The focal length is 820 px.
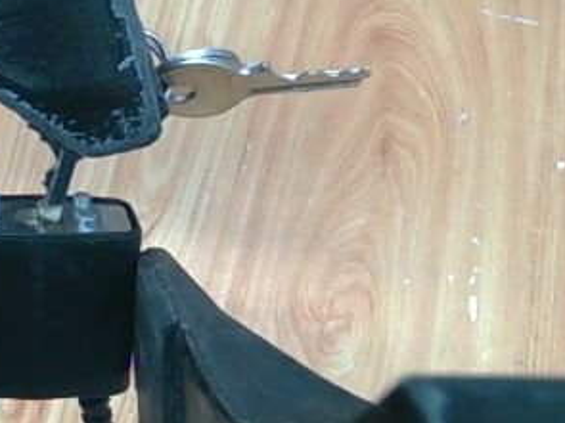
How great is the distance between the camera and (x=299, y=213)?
34.0cm

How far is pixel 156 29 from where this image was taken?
1.217ft

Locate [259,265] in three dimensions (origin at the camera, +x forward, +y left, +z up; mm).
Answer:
(330, 10, -21)

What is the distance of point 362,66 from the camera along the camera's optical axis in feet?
1.210

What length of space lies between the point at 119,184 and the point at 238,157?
0.051 m

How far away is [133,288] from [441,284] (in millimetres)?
217

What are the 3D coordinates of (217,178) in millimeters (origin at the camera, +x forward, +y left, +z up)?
(343, 28, 14)

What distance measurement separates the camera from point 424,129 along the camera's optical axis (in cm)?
35.8

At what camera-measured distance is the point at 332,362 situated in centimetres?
31.7

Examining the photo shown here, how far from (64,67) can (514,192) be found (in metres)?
0.264

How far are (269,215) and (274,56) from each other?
7.6 centimetres

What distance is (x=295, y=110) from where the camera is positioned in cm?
35.8

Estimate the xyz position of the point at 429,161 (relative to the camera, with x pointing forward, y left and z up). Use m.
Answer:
(0.352, -0.056, 0.021)

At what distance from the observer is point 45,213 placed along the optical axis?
12.9cm

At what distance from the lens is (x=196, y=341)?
0.097m

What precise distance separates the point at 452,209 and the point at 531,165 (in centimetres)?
3.6

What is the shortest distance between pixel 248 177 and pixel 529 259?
4.24 inches

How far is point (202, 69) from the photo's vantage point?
12.9cm
